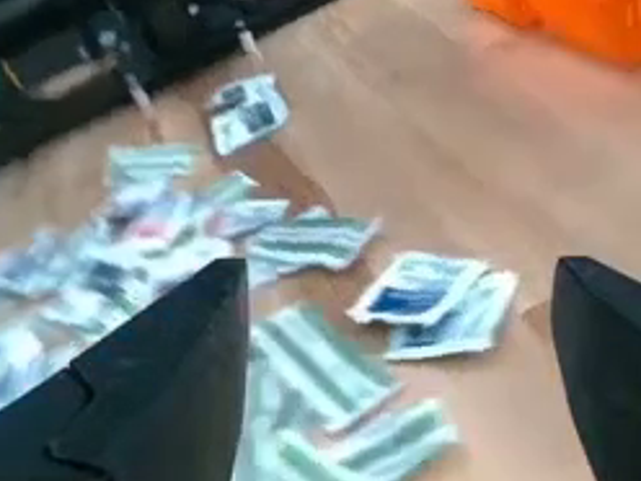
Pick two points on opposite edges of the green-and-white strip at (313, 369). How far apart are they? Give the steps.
Physical size: about 3.2 cm
Opposite edges: (292, 388), (346, 340)
Apparent size = sqrt((346 - 292)^2 + (388 - 340)^2) = 72 px
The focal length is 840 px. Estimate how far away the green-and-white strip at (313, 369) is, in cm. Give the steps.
Depth = focal length * physical size / apparent size = 840 * 3.2 / 72 = 37.3 cm
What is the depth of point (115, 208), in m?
0.582
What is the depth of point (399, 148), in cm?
50.6
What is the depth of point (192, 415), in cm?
7.7
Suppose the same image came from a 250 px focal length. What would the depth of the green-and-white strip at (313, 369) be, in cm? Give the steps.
Depth = focal length * physical size / apparent size = 250 * 3.2 / 72 = 11.1 cm
